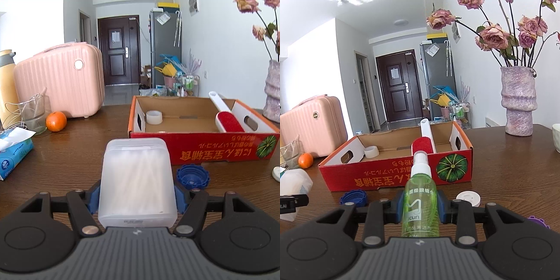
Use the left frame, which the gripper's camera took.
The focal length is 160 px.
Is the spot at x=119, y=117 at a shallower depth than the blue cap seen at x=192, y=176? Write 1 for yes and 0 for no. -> 0
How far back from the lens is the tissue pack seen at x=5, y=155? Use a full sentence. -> The range from the camera to the tissue pack seen at x=5, y=155 is 259mm.
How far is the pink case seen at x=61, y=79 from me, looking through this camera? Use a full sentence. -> The camera is separated from the pink case seen at x=61, y=79 by 422mm.
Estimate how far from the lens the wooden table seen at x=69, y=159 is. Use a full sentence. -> The camera's distance to the wooden table seen at x=69, y=159 comes out to 318mm.
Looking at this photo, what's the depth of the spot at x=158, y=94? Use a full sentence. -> As far as I can tell, the spot at x=158, y=94 is 2644mm from the camera.
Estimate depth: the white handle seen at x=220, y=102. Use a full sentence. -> The depth at the white handle seen at x=220, y=102 is 408mm.
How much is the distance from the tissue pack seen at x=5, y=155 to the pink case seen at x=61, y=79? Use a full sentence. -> The distance from the tissue pack seen at x=5, y=155 to the pink case seen at x=61, y=79 is 276mm.
